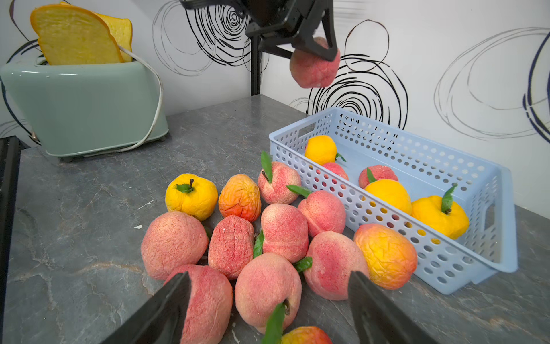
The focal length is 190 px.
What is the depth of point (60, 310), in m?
0.209
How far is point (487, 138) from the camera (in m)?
0.420
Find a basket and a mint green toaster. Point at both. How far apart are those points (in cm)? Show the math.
Basket: pixel (446, 261), depth: about 22.3 cm
Mint green toaster: pixel (83, 104), depth: about 36.1 cm
Difference in the image plane: about 59.5 cm
Depth difference = 36.1 - 22.3 = 13.8 cm
Straight-line distance = sqrt(difference in the image plane^2 + depth difference^2) = sqrt(59.5^2 + 13.8^2) = 61.1 cm
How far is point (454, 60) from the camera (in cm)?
42.0
